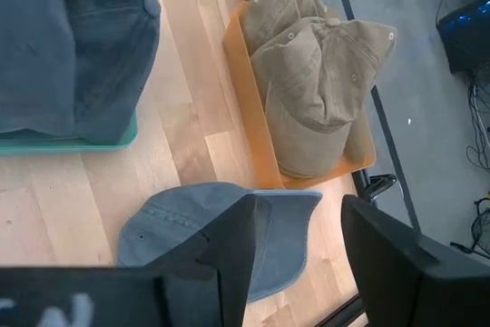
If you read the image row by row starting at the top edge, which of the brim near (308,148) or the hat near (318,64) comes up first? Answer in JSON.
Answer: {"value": "the hat"}
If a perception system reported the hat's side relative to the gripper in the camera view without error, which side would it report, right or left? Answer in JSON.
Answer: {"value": "right"}
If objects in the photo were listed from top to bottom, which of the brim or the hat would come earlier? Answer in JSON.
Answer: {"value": "the hat"}
